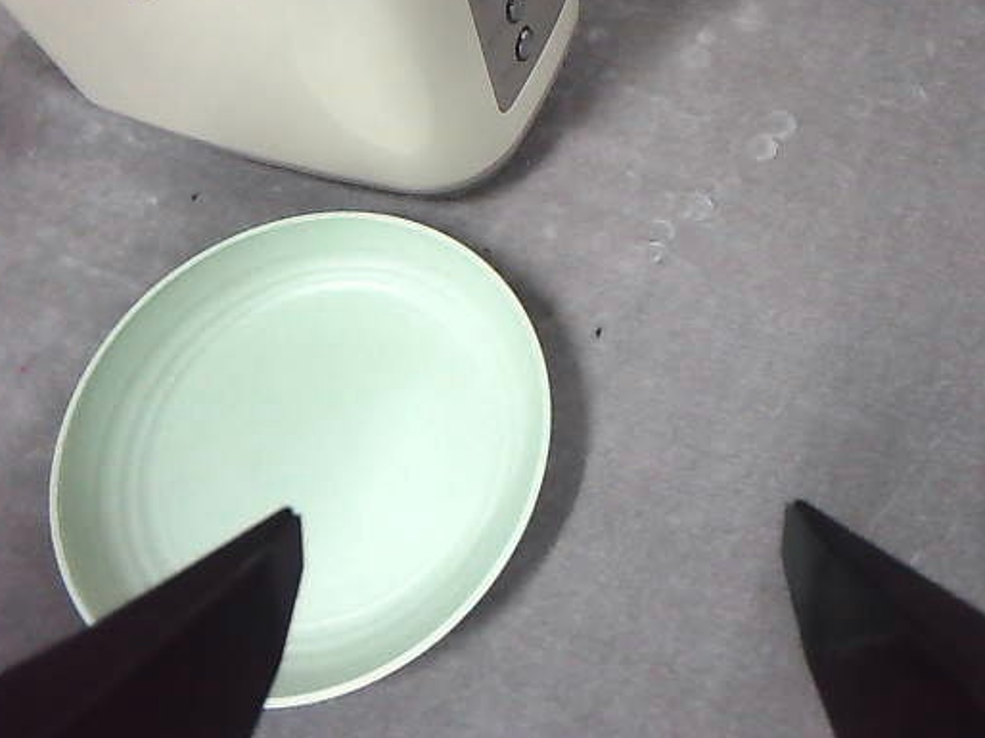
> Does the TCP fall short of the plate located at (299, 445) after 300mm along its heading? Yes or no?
no
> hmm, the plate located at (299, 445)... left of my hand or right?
left
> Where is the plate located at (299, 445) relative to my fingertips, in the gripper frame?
left by 101mm, down by 105mm, forward by 213mm
